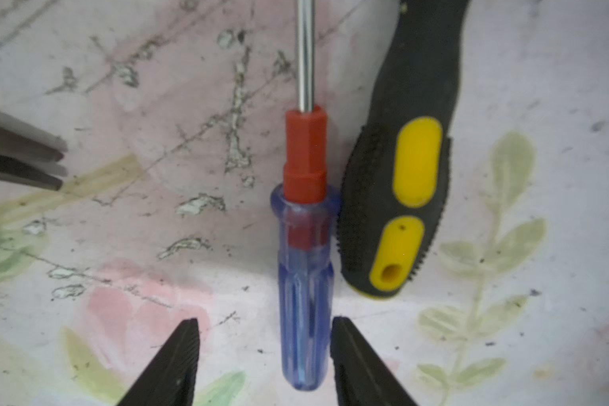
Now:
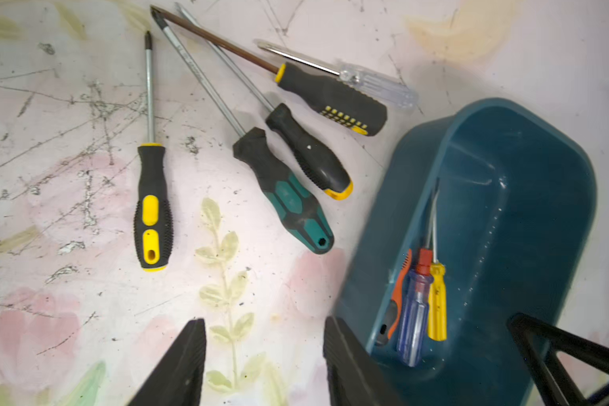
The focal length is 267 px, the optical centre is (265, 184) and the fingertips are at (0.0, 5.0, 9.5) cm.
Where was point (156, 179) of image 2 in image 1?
[445, 75]
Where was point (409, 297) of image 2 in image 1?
out of view
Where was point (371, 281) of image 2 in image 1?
out of view
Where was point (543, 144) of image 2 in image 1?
out of view
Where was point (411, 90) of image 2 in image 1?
out of view
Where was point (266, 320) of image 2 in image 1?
[523, 373]
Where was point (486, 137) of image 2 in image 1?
out of view
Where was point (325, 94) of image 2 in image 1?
out of view
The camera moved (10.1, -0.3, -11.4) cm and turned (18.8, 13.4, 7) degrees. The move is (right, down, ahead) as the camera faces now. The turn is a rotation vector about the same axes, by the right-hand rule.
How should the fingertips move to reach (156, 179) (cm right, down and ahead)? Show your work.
Same point in image 1: (445, 75)
Lens distortion: small
With the camera's turn undone = (445, 75) rotated by (-18.8, -13.4, -7) degrees = (349, 161)
Shift in x = 349 - 156 = 193 px
Pixels from centre = 349 - 265 = 84 px
Depth = (focal length * move right - pixels from centre * move ahead) / shift = (267 * 10.1 - 84 * (-11.4)) / 193 = (2696.7 - (-957.6)) / 193 = 3654.3 / 193 = 18.9 cm
Right of the camera = (x - centre x) * depth / focal length = (156 - 265) * 18.9 / 267 = -7.7 cm
Down from the camera = (y - centre y) * depth / focal length = (179 - 184) * 18.9 / 267 = -0.4 cm
Offset = (right, down, depth) - fingertips = (-7.7, -0.4, 18.9) - (0.0, 5.0, 9.5) = (-7.7, -5.4, 9.4) cm
Between the fingers? no
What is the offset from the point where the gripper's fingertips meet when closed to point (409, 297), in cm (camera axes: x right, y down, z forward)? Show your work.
Same point in image 1: out of view, so can't triangulate
Estimated depth ~ 25.2 cm
Right of the camera ~ 13.6 cm
Down from the camera ~ 10.0 cm
Offset = (right, down, depth) - fingertips = (13.6, 10.0, 25.2) - (0.0, 5.0, 9.5) = (13.6, 5.0, 15.7) cm
Between the fingers? no
